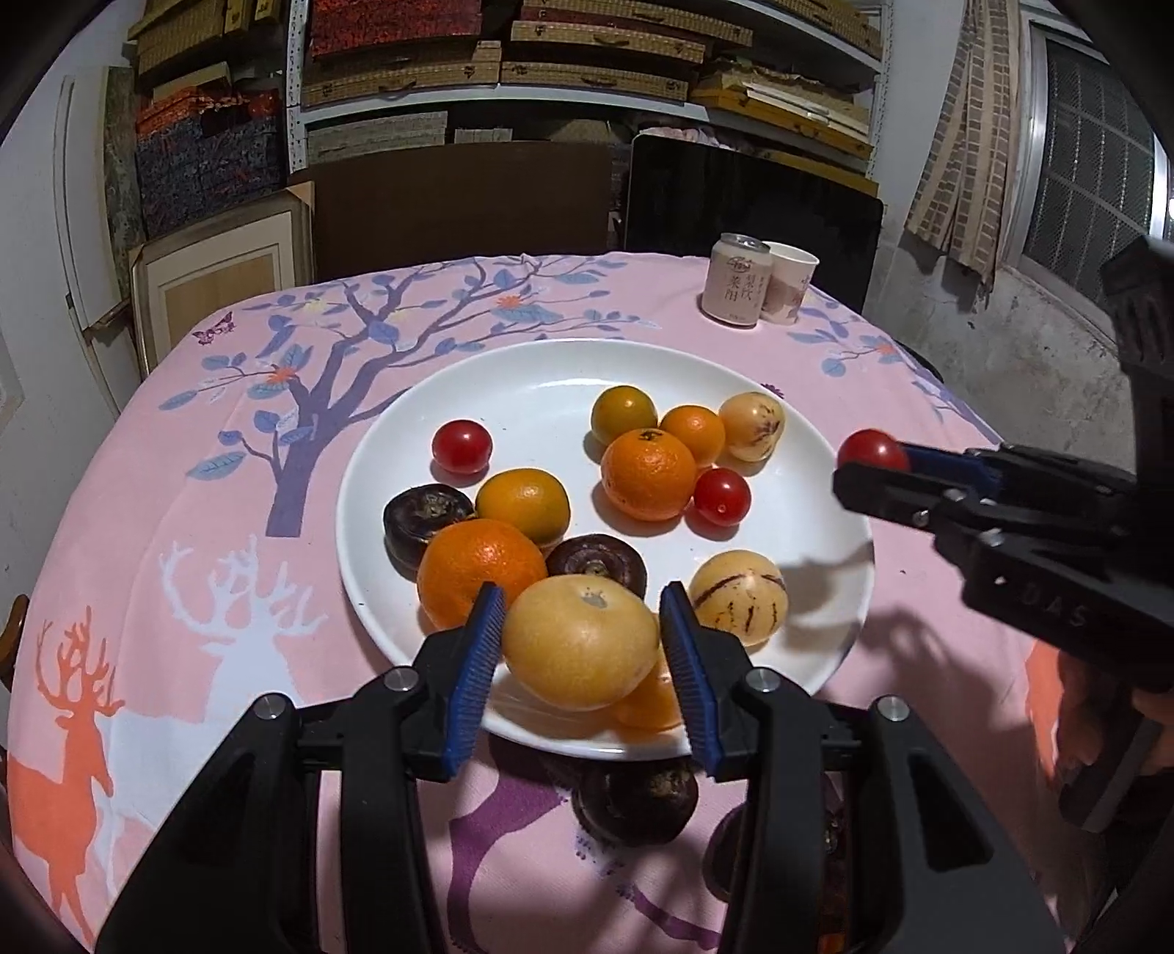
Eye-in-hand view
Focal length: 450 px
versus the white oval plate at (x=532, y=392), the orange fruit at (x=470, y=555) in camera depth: closer
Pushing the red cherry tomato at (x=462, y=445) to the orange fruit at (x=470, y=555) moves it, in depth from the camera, closer
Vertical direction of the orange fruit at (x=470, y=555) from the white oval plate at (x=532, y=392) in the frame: down
